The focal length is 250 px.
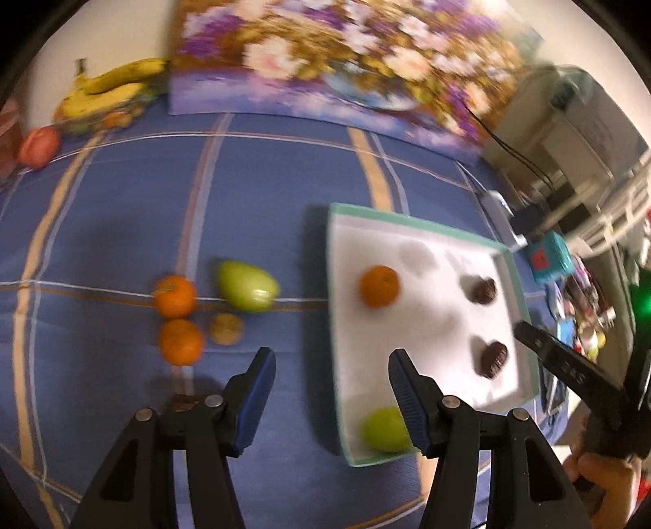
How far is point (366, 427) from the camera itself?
16.5cm

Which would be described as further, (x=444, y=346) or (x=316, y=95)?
(x=316, y=95)

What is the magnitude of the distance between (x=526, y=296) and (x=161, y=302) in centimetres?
48.9

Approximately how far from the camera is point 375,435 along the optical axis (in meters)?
0.157

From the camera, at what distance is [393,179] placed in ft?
1.002

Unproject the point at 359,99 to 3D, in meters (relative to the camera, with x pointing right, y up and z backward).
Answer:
(0.046, 0.286, -0.302)

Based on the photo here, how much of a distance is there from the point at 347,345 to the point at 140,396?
18.1 centimetres

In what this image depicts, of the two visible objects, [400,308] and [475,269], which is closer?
[400,308]

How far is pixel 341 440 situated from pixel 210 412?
0.118 metres

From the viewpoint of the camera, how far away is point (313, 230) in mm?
242

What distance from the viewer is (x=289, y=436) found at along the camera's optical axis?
0.167 meters

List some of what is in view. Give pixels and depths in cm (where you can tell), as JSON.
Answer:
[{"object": "green fruit", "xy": [383, 429], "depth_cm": 15.7}, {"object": "red fruit", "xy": [39, 147]}, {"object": "small brown fruit", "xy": [226, 328], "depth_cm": 17.0}]

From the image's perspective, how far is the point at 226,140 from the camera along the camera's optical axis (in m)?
0.256

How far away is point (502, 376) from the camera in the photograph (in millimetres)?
248

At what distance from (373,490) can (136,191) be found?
375mm

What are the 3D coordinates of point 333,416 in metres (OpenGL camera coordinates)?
(0.003, -0.105, -0.183)

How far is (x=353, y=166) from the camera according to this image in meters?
0.295

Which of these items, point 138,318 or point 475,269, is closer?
point 138,318
